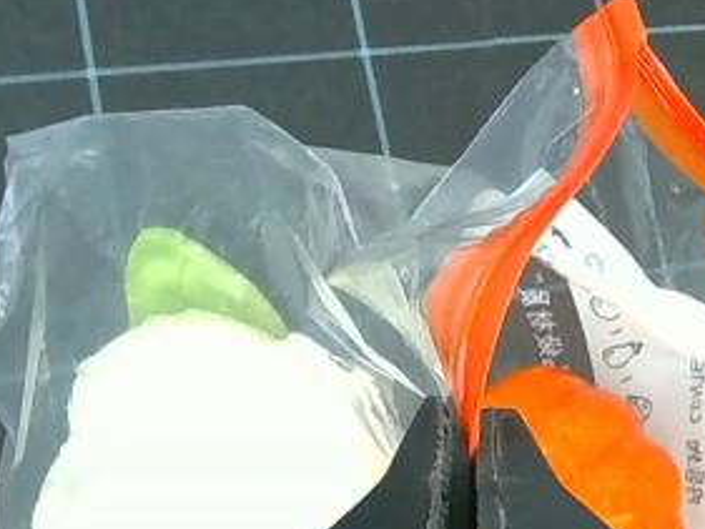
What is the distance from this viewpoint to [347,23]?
0.40 meters

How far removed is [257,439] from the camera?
311 millimetres

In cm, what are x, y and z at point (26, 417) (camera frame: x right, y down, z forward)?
(-10.7, 5.1, 34.4)

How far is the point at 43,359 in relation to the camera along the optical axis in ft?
1.15

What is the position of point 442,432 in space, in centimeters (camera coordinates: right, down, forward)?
(1.2, 2.3, 13.2)

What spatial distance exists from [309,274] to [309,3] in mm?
112

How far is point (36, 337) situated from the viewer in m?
0.35

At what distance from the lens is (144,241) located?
1.178 ft

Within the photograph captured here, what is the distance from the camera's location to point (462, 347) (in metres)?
0.14

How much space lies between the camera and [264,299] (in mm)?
362

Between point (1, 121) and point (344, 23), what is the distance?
5.24 inches

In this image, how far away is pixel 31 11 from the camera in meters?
0.38

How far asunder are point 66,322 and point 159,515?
84 millimetres

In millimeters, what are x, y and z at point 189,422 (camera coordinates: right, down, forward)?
(-49, 49, 311)

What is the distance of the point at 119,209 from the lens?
36.4 cm

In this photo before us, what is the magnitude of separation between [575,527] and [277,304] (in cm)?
27.4
